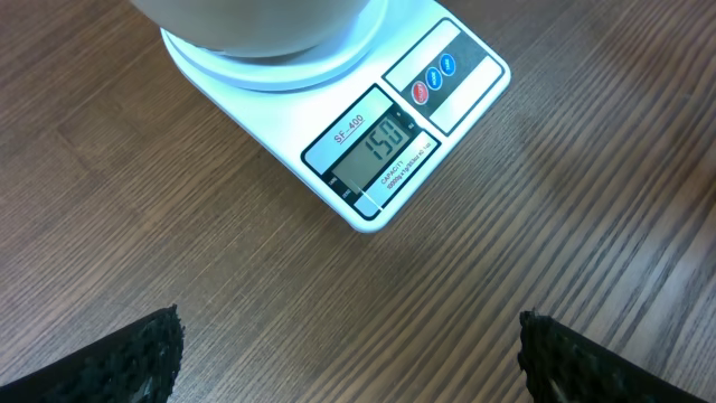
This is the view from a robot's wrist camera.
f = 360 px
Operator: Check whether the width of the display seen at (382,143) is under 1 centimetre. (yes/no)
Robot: no
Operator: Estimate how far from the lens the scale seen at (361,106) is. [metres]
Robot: The camera is 0.217 metres from the scale seen at (361,106).
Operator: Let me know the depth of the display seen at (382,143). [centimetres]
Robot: The display seen at (382,143) sits about 21.5 centimetres away.
